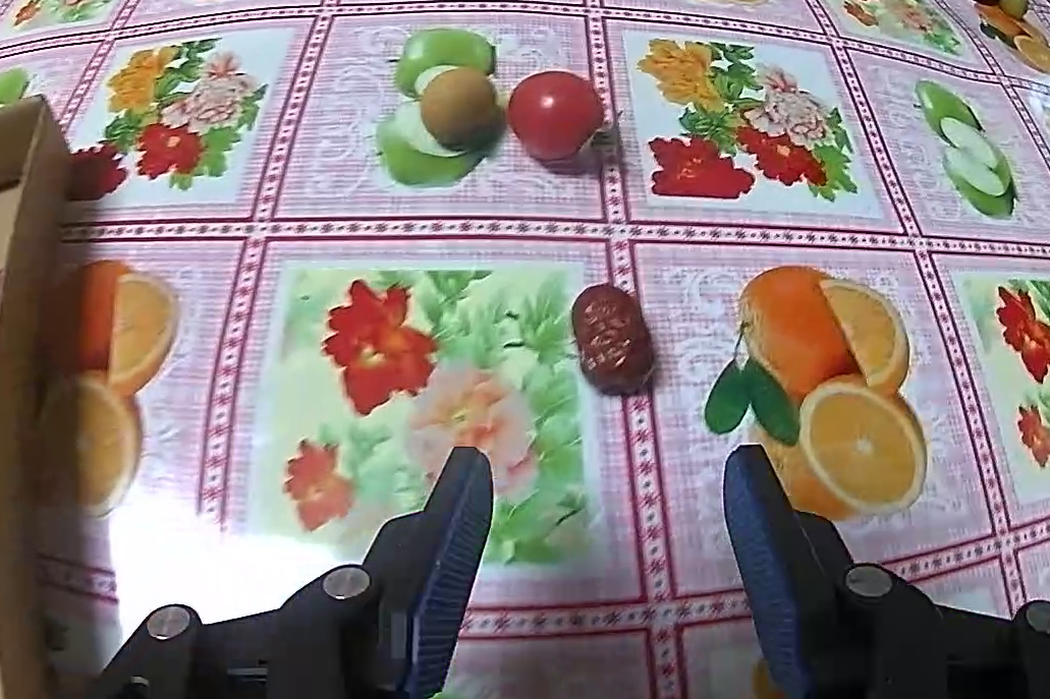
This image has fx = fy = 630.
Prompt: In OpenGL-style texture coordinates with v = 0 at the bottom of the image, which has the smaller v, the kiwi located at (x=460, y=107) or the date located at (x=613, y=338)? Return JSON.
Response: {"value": "the date"}

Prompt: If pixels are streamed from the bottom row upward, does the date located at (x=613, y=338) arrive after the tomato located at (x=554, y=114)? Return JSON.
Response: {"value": "no"}

